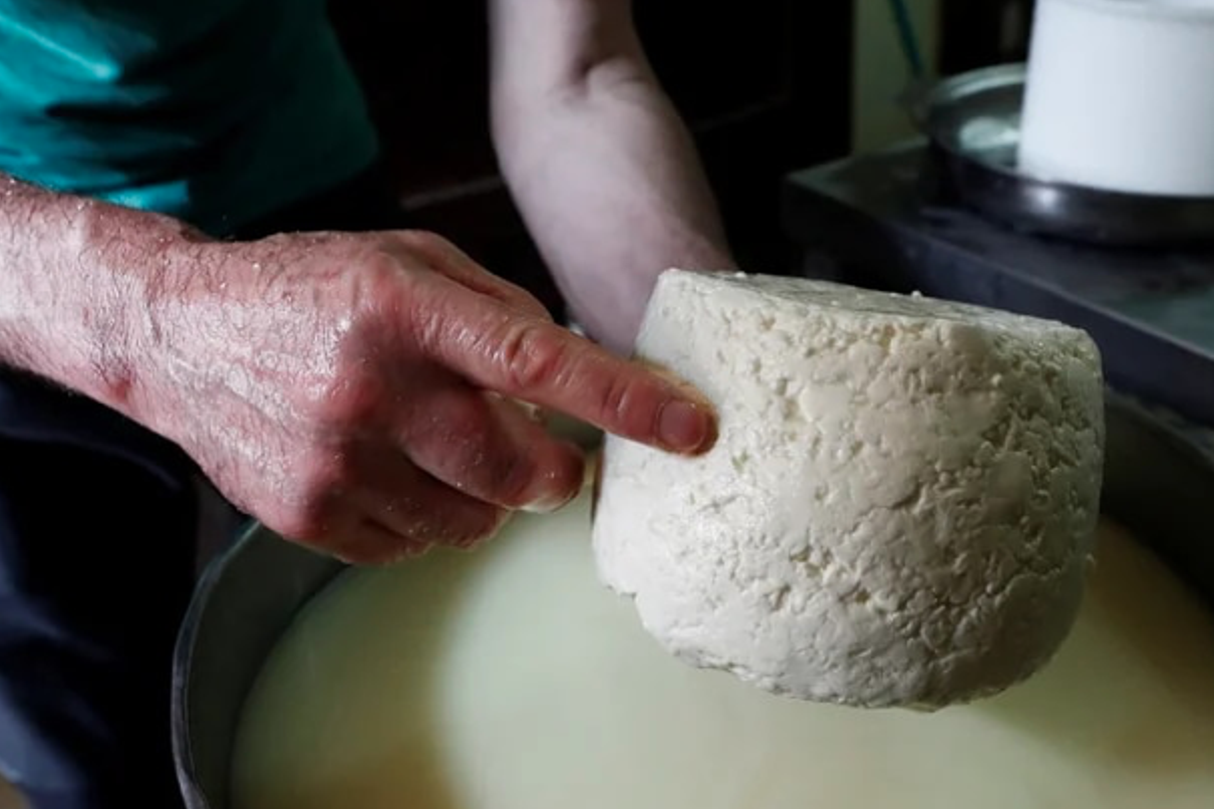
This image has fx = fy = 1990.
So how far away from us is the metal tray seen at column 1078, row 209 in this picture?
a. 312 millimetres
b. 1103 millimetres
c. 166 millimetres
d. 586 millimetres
b
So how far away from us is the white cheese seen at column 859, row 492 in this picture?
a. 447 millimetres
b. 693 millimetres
b
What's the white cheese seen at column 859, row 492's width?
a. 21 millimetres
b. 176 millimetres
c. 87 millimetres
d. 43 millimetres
b
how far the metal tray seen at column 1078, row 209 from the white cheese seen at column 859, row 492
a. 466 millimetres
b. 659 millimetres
a
